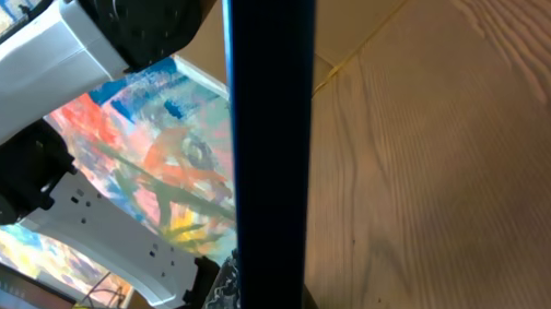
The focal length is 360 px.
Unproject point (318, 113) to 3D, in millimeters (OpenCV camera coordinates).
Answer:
(94, -92, 797)

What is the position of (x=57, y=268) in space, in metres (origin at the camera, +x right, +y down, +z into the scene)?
(-0.988, 0.516, 1.521)

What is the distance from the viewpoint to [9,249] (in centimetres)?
151.3

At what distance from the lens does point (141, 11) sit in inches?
7.24

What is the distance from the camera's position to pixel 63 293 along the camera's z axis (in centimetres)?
137.1

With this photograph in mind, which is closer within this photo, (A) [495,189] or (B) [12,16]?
(A) [495,189]

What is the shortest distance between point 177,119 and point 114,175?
34.0 centimetres

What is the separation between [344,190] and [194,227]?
838 millimetres

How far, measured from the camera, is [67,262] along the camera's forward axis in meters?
1.492

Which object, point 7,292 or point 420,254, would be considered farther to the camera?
point 7,292

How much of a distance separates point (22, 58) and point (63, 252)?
1540mm

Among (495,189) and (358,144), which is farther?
(358,144)

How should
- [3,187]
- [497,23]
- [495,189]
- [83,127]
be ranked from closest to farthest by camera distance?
1. [3,187]
2. [495,189]
3. [497,23]
4. [83,127]

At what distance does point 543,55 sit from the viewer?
1.237ft

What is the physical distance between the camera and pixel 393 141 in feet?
1.686

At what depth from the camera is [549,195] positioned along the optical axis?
300mm

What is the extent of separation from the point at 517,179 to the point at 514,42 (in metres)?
0.183

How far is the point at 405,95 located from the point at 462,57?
0.093 metres

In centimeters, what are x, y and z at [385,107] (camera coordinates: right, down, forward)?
(17.3, -7.5, 57.7)

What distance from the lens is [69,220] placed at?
329mm

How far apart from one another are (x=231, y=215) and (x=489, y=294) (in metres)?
0.963

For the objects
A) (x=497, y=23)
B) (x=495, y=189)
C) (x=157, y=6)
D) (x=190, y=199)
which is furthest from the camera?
(x=190, y=199)

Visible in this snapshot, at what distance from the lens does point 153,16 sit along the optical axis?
0.186 meters
